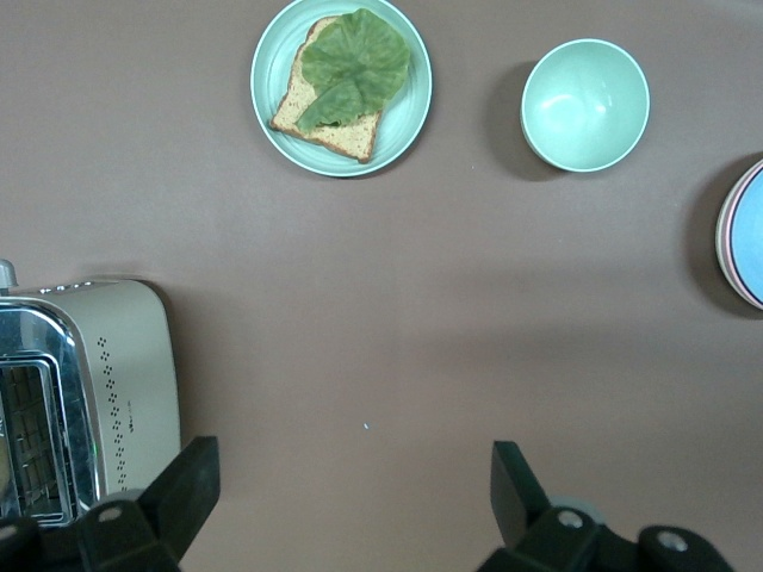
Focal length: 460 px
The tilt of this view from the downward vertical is 6 deg.
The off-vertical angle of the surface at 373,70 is 85 deg.
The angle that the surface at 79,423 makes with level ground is 9 deg.
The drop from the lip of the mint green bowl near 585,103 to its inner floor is 4.7 centimeters.
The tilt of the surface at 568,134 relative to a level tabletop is 10 deg.
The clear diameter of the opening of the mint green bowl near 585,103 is 12.6 centimeters.
